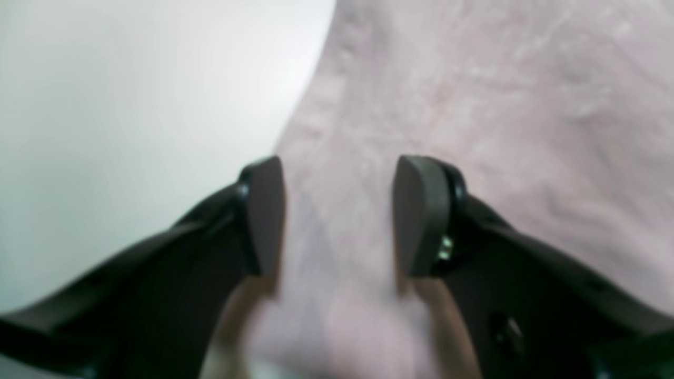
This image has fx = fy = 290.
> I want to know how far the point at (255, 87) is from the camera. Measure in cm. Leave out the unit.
15.1
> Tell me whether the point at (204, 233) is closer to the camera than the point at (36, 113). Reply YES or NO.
YES
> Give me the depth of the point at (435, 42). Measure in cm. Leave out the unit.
14.7
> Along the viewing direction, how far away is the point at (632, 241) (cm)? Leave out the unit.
12.3
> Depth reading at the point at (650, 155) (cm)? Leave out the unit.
12.8
